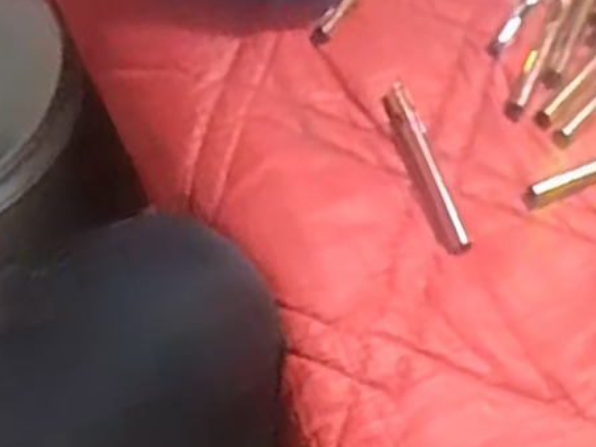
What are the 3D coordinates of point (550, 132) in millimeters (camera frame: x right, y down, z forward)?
(124, -45, 471)

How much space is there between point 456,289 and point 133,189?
0.328 meters

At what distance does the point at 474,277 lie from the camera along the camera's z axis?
42.8 centimetres

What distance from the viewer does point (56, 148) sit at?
0.656m

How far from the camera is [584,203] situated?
453mm

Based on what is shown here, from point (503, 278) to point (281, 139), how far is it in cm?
12.4

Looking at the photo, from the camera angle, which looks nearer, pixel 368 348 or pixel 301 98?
pixel 368 348

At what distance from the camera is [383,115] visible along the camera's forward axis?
0.467 metres

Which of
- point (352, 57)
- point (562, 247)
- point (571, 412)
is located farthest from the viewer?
point (352, 57)

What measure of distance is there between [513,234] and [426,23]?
131mm

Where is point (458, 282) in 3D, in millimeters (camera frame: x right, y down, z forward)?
(71, 26, 427)

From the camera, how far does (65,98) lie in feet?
2.122

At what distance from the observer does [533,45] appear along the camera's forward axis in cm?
49.2

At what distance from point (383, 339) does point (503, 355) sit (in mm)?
52

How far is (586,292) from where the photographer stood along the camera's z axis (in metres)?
0.427

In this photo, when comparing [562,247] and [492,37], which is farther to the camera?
[492,37]

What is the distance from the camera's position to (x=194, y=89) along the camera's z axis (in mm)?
479

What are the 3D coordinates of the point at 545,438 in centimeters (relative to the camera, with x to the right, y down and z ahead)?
(9.9, 8.6, 39.0)

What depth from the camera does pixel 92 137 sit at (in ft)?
2.131

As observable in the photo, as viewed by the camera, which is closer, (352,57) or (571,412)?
(571,412)

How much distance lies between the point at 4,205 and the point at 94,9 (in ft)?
0.649

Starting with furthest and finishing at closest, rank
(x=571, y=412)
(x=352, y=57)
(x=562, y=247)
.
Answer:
1. (x=352, y=57)
2. (x=562, y=247)
3. (x=571, y=412)

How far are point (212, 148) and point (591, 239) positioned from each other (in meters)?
0.181
